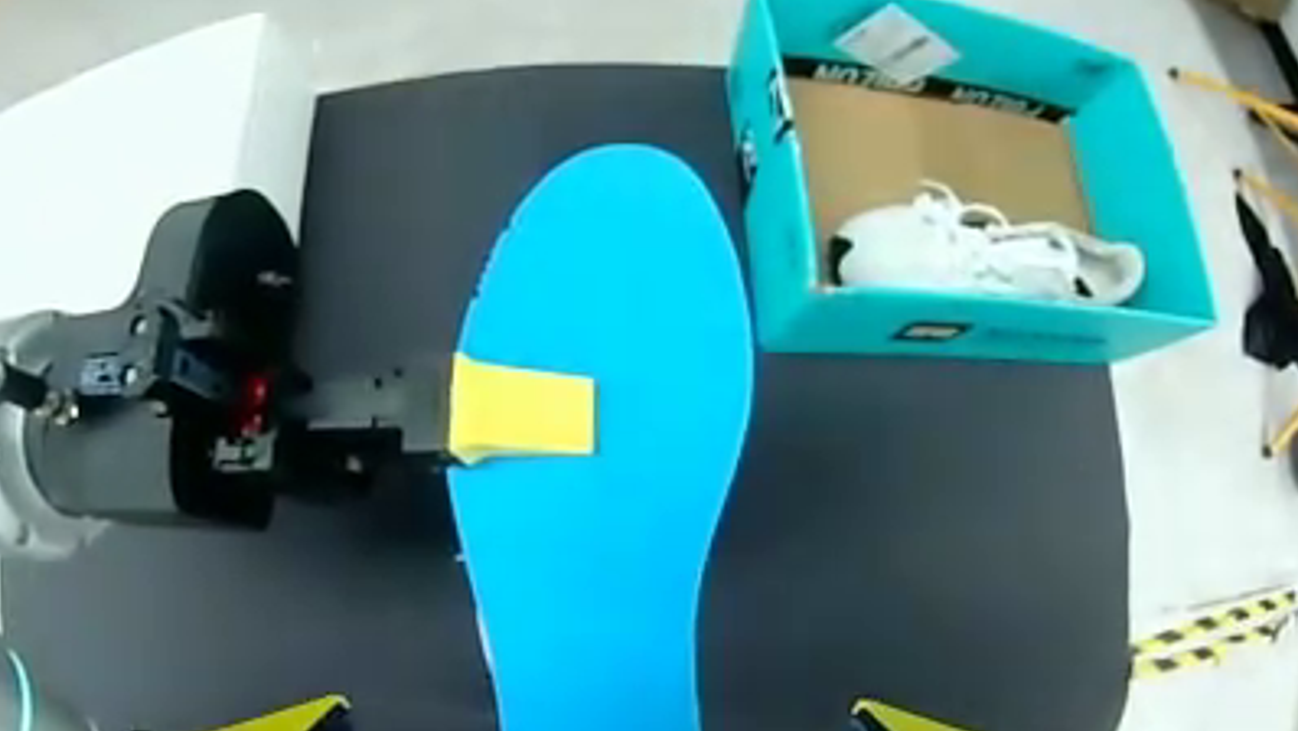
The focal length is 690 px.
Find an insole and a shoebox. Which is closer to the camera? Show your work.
Insole: pixel (601, 553), depth ≈ 19.3 cm
Shoebox: pixel (957, 171), depth ≈ 57.3 cm
Comparison: 19.3 < 57.3
Closer to the camera: insole
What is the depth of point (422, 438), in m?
0.174
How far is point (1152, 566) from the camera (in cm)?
132.5
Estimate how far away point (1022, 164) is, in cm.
57.4
